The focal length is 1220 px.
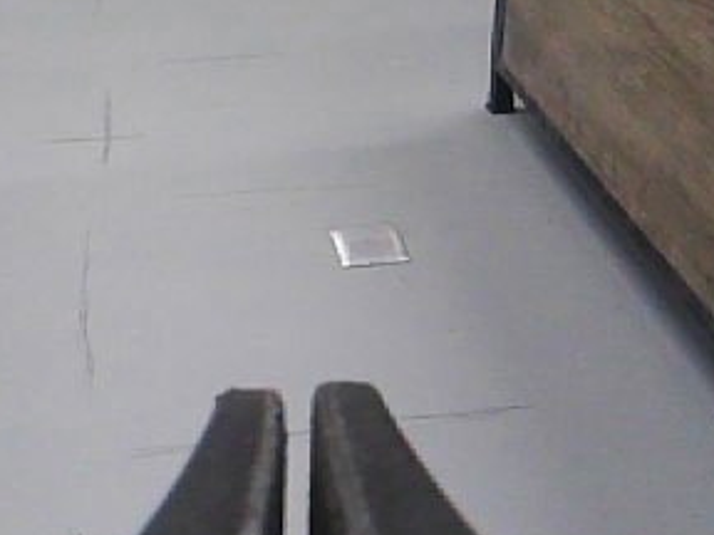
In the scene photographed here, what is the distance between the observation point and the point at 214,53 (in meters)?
2.866

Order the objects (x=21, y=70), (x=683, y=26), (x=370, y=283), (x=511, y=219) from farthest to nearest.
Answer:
1. (x=21, y=70)
2. (x=511, y=219)
3. (x=370, y=283)
4. (x=683, y=26)

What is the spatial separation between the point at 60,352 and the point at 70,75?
43.93 inches

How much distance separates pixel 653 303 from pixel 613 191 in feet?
0.596

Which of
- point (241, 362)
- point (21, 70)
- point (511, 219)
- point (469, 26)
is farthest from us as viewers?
point (469, 26)

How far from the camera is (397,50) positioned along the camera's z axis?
9.405ft

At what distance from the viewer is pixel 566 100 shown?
212.0cm

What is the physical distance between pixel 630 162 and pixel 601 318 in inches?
9.40

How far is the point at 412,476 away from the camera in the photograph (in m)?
0.099

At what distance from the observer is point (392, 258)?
2038 millimetres

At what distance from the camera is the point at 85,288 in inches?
77.48

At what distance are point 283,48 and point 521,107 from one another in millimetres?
641

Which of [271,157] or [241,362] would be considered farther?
[271,157]

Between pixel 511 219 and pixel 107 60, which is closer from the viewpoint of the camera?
pixel 511 219

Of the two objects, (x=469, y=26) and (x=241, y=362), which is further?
(x=469, y=26)

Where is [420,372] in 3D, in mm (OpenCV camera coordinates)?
(88, 149, 1766)

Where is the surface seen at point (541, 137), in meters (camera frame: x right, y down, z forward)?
(0.362, -0.258, 2.434)

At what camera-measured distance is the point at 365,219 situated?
215.5 cm

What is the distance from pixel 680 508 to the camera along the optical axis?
1.521m

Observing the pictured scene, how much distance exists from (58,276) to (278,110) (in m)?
0.749

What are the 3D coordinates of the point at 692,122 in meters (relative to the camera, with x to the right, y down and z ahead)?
(0.441, -0.193, 1.642)

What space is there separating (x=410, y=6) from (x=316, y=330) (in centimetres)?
151.7

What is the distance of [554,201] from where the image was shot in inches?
86.54
